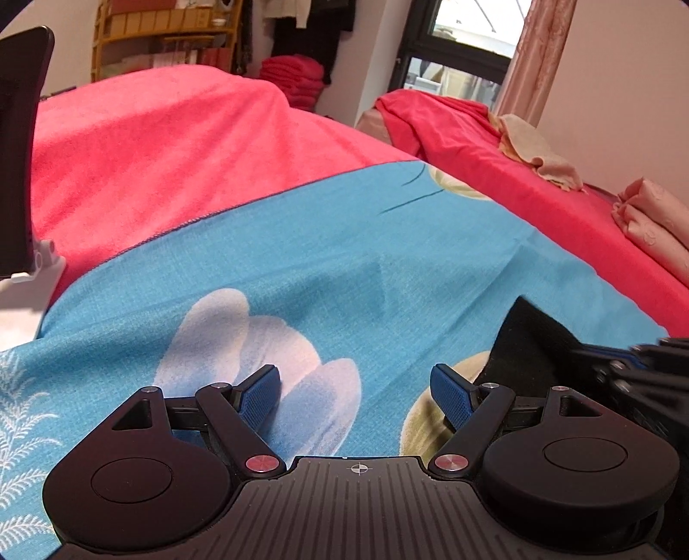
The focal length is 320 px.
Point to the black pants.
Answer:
[529,344]

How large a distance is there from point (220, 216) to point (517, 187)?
2.430 feet

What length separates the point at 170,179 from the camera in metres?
0.262

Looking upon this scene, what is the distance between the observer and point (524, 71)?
1.033 meters

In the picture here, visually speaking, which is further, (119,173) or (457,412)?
(119,173)

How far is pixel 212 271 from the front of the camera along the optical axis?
189 mm

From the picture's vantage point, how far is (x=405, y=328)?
8.20 inches

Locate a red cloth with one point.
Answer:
(486, 142)

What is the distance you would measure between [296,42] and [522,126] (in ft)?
4.581

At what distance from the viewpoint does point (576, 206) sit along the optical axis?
2.360ft

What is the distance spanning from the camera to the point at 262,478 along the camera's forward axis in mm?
57

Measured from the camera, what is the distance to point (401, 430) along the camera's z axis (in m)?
0.152

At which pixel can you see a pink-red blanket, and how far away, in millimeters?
(163, 146), 278 millimeters

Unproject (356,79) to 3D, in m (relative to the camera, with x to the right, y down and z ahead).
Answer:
(0.003, -1.214, 1.560)

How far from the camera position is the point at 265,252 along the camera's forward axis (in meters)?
0.216

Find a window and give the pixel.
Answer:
[469, 34]

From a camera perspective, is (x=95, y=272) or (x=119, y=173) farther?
(x=119, y=173)

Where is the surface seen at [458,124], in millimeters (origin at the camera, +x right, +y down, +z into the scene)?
(309, -506, 846)

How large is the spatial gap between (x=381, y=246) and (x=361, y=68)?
1747mm

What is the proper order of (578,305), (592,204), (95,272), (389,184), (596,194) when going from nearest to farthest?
(95,272)
(578,305)
(389,184)
(592,204)
(596,194)

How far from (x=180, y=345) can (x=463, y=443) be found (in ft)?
0.440
